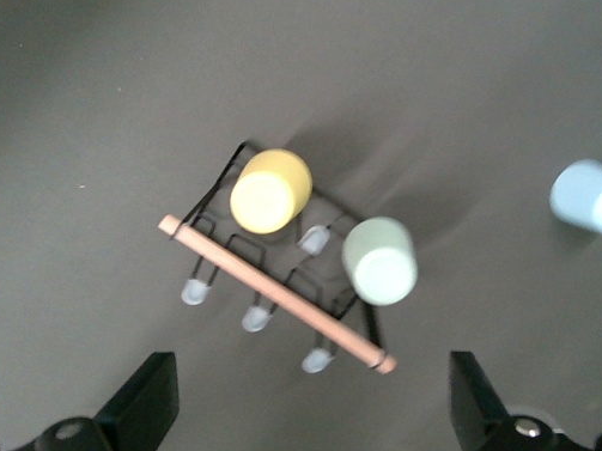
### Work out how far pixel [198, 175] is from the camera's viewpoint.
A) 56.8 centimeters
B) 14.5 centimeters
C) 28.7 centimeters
A

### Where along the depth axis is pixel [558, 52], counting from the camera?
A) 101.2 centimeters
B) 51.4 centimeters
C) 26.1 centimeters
B

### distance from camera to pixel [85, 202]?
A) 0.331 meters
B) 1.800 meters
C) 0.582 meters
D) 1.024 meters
C

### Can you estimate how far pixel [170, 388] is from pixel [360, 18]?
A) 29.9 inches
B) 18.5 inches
B

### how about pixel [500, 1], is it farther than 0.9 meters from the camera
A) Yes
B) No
B

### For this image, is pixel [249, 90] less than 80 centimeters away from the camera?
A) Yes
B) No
A

